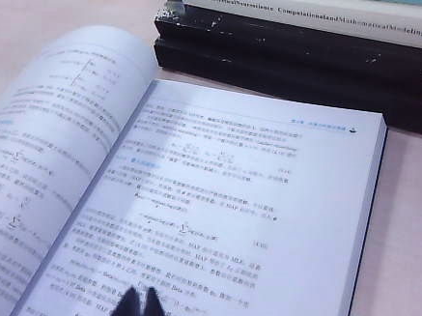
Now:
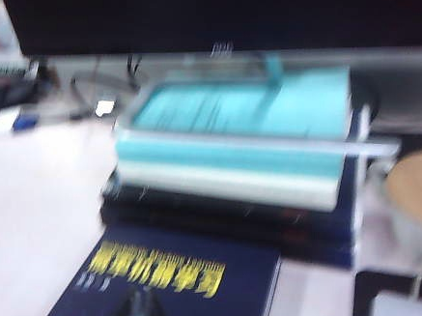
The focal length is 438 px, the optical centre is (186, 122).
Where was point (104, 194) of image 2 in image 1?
[161, 21]
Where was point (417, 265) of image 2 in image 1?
out of view
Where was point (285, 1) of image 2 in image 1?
out of view
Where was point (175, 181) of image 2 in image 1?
[261, 7]
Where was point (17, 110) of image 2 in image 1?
out of view
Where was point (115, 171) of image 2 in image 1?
out of view
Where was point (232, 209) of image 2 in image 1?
[344, 53]
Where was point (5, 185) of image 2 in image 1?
[48, 3]
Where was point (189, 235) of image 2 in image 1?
[274, 86]
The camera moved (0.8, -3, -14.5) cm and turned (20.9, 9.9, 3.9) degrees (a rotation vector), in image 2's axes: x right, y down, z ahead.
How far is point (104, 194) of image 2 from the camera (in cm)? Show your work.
Match in image 1: (161, 21)
Lens distortion: small
Without the rotation = (161, 21) rotated by (-20.9, -9.9, -3.9) degrees = (82, 187)
Shift in x = 82 − 104 = -22 px
Pixels from centre = 82 − 186 = -104 px
Depth = (focal length × move right − pixels from centre × move ahead) / shift = (438 × 0.8 − (-104) × (-14.5)) / (-22) = (350.4 − 1508) / (-22) = -1157.6 / (-22) = 52.6 cm
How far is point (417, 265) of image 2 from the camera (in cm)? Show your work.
Match in image 1: out of view, so can't triangulate
Estimated depth ≈ 41.9 cm
